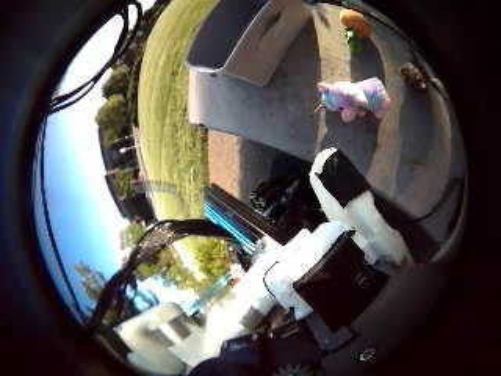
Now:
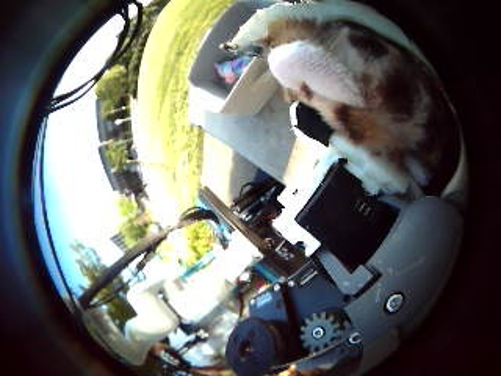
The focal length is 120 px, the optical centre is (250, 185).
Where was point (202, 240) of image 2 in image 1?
[216, 261]
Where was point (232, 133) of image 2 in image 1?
[239, 117]
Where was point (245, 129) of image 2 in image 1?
[254, 106]
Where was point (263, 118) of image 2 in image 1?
[276, 86]
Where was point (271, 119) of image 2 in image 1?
[285, 85]
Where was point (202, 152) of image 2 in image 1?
[207, 167]
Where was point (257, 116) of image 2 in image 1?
[268, 86]
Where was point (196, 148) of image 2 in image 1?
[201, 163]
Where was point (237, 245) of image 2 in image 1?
[267, 257]
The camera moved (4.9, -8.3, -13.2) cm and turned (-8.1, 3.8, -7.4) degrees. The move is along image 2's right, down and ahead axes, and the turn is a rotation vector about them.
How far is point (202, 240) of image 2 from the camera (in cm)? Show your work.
In image 1: (216, 261)
Lens distortion: too large to triangulate
Estimated depth ≈ 186.7 cm
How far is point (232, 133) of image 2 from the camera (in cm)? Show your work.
In image 1: (239, 117)
Lens distortion: too large to triangulate
Estimated depth ≈ 49.6 cm
